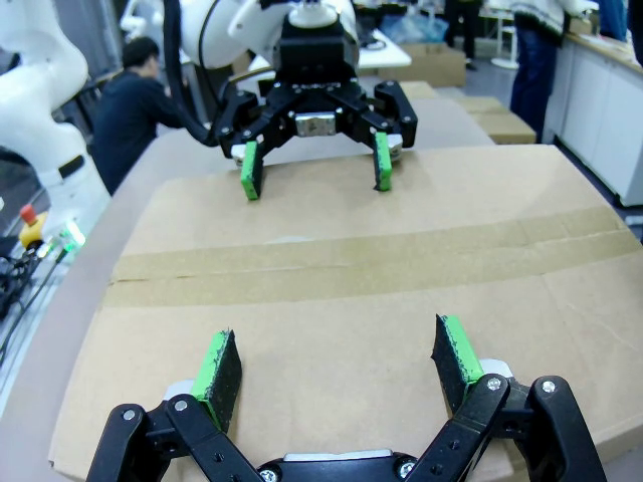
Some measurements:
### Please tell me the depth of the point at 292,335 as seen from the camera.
roughly 162 mm

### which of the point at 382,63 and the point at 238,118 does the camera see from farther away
the point at 382,63

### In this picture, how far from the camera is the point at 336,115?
roughly 262 mm

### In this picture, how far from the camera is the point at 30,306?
roughly 535 mm

